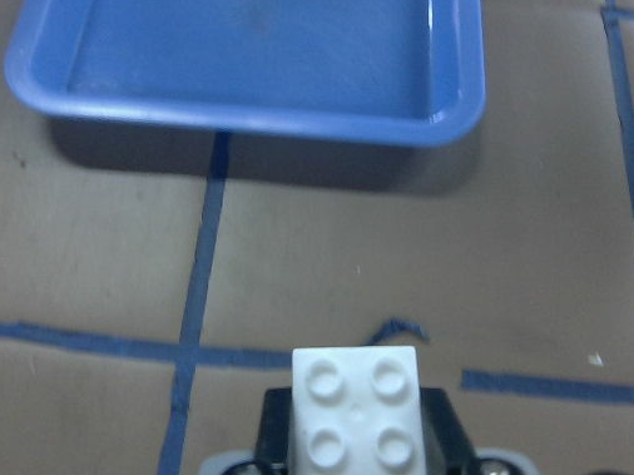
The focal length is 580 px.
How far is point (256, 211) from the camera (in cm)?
32.0
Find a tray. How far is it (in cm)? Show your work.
Location: (247, 113)
Opposite edges: (15, 30), (481, 30)
Size in pixels = 481 - 15 = 466 px
Physical size ≈ 26.6 cm
Distance from the camera = focal length * physical size / size in pixels = 580 * 26.6 / 466 = 33.1 cm
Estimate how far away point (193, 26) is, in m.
0.373
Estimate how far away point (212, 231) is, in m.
0.315
